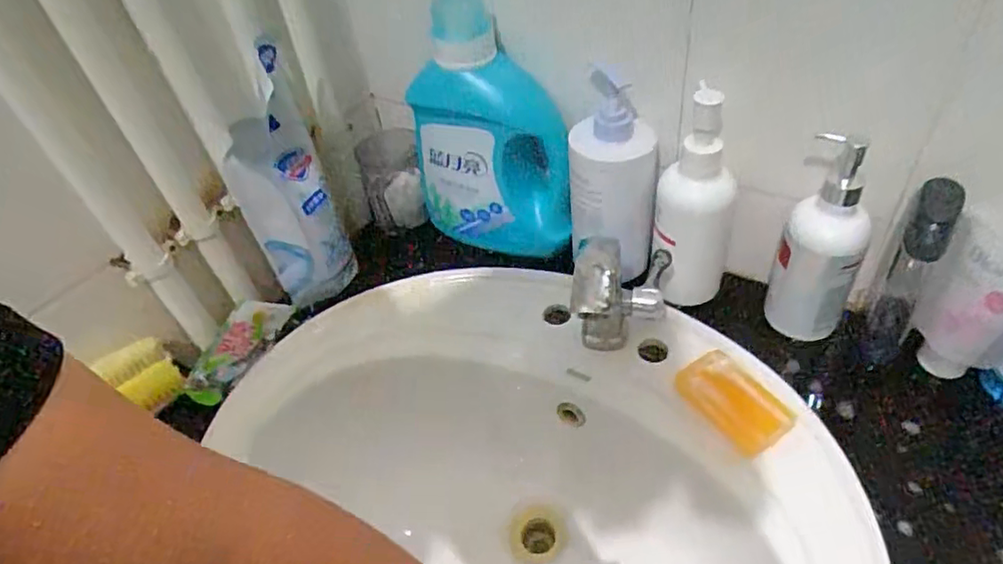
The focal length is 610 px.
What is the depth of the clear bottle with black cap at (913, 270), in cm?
51.8
